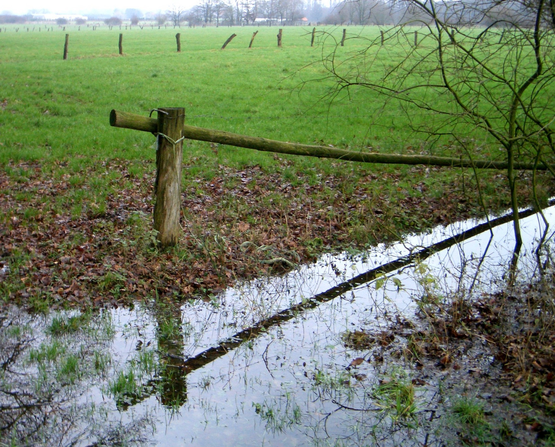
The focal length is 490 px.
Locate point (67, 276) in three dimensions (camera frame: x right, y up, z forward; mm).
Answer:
(-2658, -673, 6219)

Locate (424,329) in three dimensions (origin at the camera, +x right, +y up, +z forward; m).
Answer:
(1.57, -1.13, 5.25)

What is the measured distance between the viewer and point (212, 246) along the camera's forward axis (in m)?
7.09

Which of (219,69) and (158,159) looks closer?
(158,159)

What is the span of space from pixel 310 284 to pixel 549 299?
280 cm

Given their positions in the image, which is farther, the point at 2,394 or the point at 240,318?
the point at 240,318

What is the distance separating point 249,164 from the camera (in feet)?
37.7

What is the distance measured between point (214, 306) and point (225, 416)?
2.08 metres

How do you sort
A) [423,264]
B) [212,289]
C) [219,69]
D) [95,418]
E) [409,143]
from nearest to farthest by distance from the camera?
[95,418] < [423,264] < [212,289] < [409,143] < [219,69]

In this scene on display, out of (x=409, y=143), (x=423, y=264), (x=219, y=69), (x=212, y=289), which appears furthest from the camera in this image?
(x=219, y=69)

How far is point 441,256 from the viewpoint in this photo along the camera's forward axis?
24.2 ft

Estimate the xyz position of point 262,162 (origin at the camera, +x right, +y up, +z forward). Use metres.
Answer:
(-0.36, 1.45, 11.57)

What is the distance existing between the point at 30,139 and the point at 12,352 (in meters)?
9.23

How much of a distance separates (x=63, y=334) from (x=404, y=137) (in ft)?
35.2

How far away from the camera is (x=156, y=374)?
4453mm

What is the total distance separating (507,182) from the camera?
10.6m

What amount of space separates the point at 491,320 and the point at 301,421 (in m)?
2.56

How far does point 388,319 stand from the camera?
18.0ft

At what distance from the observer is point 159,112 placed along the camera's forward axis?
6590mm

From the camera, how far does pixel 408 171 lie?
11297 millimetres

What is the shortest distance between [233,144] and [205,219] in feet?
4.68

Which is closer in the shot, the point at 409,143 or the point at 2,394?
the point at 2,394

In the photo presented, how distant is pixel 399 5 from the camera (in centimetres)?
654
